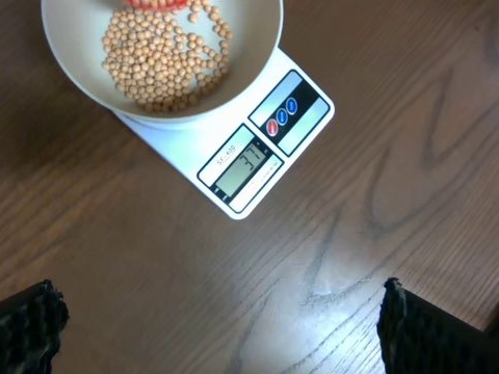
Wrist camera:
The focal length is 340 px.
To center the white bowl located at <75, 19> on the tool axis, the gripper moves 11.3 cm to the left and 7.5 cm up.
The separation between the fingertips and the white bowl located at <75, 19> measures 25.2 cm.
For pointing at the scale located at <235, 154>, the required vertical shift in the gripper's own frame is down.
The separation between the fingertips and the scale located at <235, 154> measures 22.9 cm.
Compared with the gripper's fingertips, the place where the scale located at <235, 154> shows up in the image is higher.
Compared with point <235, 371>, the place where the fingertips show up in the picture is higher.
